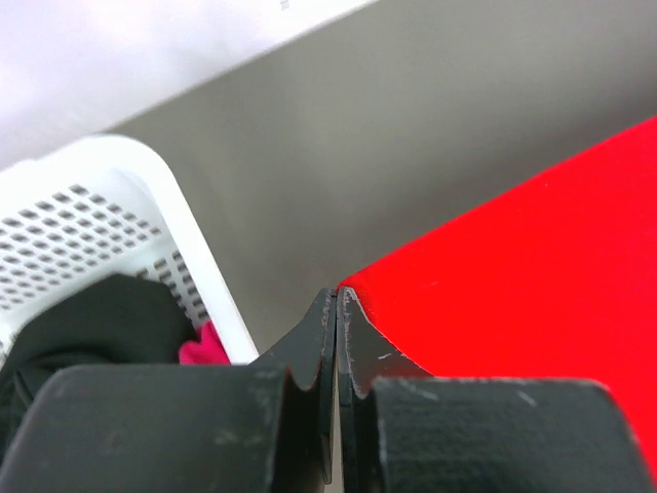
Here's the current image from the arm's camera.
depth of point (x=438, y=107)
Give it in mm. About 297 mm
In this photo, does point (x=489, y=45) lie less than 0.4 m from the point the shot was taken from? Yes
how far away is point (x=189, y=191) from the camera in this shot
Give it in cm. About 30.2 cm
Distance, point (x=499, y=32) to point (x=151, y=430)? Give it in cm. About 35.0 cm
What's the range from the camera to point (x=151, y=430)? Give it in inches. About 1.2 in
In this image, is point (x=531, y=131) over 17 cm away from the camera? Yes
